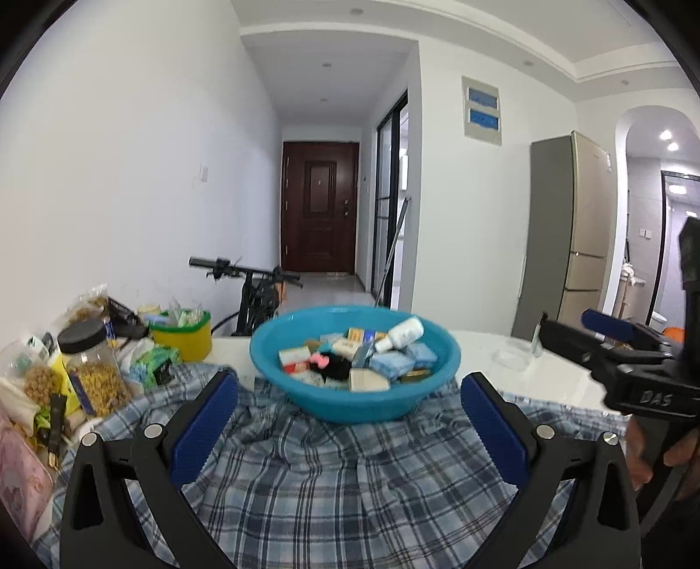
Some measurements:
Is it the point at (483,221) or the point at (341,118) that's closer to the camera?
the point at (483,221)
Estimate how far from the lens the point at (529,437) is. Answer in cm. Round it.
6 centimeters
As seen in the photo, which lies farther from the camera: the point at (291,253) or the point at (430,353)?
the point at (291,253)
